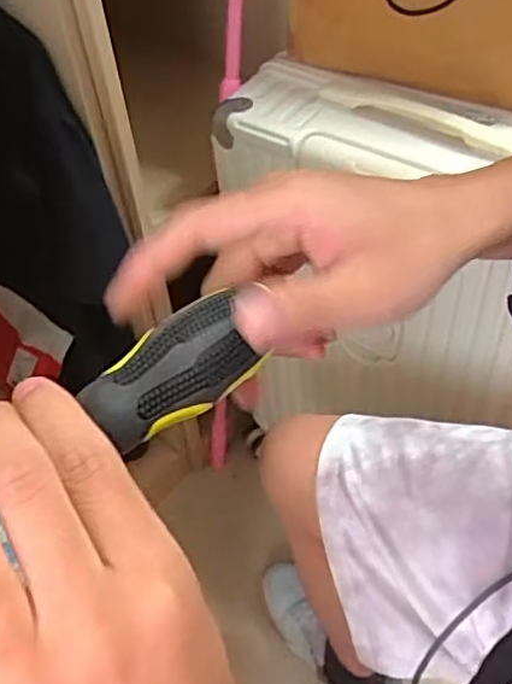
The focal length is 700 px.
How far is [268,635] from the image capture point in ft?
3.48

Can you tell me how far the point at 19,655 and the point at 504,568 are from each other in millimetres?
456

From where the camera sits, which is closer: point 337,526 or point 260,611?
point 337,526

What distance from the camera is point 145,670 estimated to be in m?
0.18

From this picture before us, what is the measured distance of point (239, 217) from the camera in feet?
0.81

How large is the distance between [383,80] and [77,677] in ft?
2.17

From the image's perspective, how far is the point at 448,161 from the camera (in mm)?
651

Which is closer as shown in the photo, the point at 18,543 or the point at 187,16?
the point at 18,543

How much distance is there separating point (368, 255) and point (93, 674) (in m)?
0.15

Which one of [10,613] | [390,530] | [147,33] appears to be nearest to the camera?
[10,613]

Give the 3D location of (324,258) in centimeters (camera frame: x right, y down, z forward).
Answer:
(2.5, -3.0, 25.2)

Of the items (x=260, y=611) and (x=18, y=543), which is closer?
(x=18, y=543)

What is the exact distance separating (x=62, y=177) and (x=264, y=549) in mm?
643

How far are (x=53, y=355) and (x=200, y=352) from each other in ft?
3.18

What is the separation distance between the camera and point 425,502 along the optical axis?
0.60 meters

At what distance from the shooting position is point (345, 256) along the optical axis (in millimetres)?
250

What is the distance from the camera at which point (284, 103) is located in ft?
2.40

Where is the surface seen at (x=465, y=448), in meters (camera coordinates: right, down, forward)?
(0.181, 0.090, 0.612)

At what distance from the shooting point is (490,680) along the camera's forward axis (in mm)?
550

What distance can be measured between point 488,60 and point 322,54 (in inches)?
7.03

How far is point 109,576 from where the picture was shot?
18.9 cm

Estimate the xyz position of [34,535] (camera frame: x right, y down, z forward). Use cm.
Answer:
(-5.5, 4.8, 18.5)

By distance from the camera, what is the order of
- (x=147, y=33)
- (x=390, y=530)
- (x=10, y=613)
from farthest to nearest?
(x=147, y=33)
(x=390, y=530)
(x=10, y=613)
